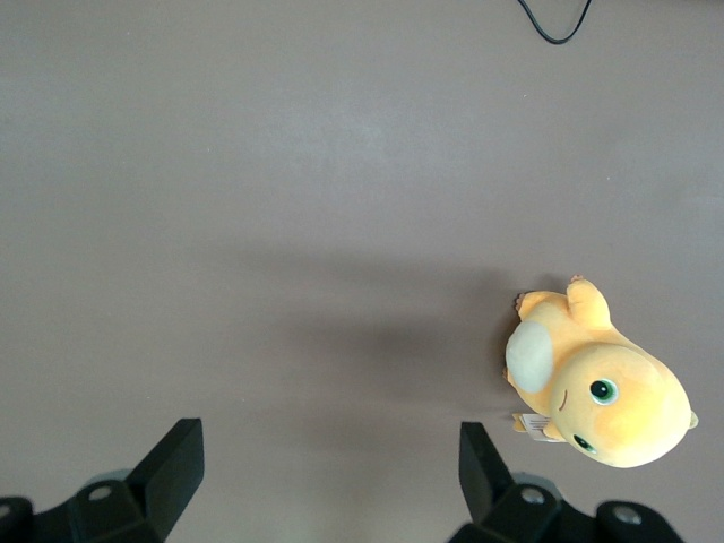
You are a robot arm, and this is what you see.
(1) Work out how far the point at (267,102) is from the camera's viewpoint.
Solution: 545mm
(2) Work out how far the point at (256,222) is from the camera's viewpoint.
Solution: 572mm
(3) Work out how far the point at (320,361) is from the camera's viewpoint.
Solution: 613mm
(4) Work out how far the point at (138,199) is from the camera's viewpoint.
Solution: 567mm
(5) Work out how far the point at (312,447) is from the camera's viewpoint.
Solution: 638mm
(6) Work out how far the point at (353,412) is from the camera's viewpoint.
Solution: 629mm
